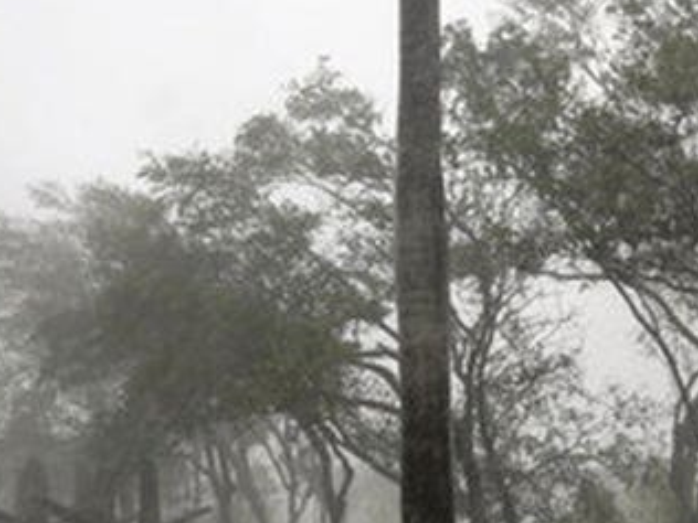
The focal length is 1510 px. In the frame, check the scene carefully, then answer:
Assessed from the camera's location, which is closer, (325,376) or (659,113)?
(659,113)

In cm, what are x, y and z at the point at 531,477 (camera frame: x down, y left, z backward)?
(595, -500, -4114)

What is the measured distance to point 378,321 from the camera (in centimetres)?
4082

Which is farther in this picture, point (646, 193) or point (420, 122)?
point (646, 193)

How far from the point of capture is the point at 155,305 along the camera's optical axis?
144 feet

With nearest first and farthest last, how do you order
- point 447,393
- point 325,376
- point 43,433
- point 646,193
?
1. point 447,393
2. point 646,193
3. point 325,376
4. point 43,433

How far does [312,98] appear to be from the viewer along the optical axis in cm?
4117

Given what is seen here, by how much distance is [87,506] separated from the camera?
47947 millimetres

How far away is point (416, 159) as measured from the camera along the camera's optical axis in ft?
51.6

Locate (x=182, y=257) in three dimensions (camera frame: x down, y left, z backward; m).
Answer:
(-0.13, 4.73, -44.28)

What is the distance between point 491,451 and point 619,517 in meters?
4.76

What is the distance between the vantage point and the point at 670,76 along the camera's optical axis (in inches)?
962

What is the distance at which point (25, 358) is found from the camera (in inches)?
2474

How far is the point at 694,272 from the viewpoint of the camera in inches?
1048

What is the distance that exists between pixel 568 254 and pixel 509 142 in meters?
4.63

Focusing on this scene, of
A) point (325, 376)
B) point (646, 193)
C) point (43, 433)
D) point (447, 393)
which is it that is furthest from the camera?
point (43, 433)

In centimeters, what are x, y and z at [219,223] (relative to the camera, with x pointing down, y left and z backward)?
(-106, 358, -4316)

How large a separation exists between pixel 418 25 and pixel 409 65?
46cm

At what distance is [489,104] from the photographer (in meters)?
27.0

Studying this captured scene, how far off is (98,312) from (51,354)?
540 centimetres

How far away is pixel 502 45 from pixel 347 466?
17414 millimetres

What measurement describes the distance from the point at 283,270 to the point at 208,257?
245 centimetres

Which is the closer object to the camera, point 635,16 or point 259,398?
point 635,16
